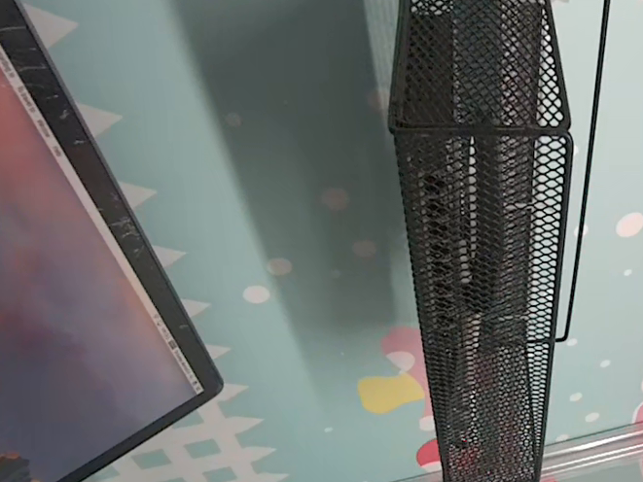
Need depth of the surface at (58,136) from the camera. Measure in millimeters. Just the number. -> 336
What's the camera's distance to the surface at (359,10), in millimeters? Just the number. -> 456
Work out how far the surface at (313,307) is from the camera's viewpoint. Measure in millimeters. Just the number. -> 643
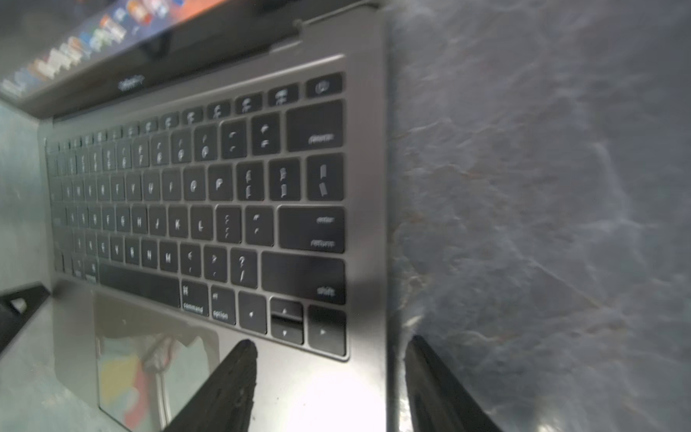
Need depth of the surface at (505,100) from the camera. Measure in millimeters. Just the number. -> 85
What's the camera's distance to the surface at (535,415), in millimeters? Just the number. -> 88
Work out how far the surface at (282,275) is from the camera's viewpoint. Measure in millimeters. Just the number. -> 116
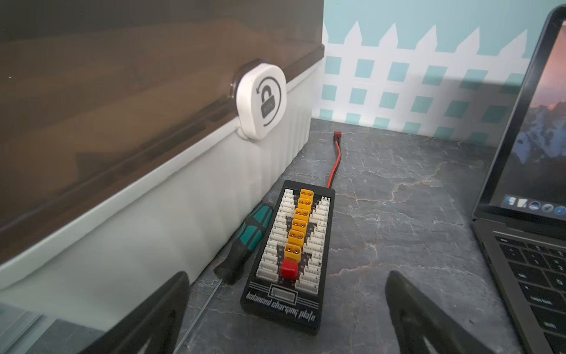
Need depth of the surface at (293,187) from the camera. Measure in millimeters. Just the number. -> 251
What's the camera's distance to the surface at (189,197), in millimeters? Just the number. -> 130
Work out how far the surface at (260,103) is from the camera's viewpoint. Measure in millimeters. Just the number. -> 140
